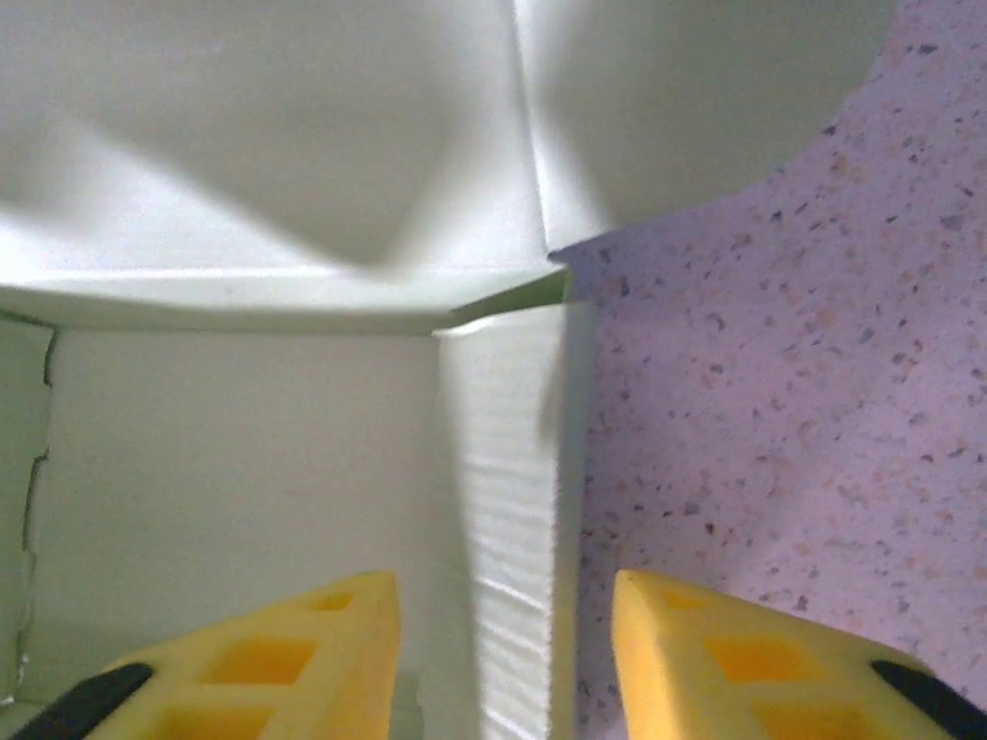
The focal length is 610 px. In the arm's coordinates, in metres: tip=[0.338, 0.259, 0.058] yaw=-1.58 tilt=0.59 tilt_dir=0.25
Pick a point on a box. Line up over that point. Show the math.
Box: at (296, 346)
Where the gripper would land: (538, 549)
Gap right in the image ~ -0.060 m
Gap up in the image ~ 0.048 m
Image right, in the arm's axes = (cos(yaw), sin(yaw)) = (cos(-1.58), sin(-1.58)) = (-0.009, -1.000)
Image up, in the arm's axes = (-sin(yaw), cos(yaw)) = (1.000, -0.009)
Move = gap right * image right + gap up * image up = -0.060 * (-0.009, -1.000) + 0.048 * (1.000, -0.009) = (0.049, 0.060) m
New position = tip + move = (0.338, 0.259) + (0.049, 0.060) = (0.387, 0.319) m
Length of the move = sqrt(0.049**2 + 0.060**2) = 0.077 m
Lined up to begin with (within 0.02 m)? 0.077 >= 0.02, so no
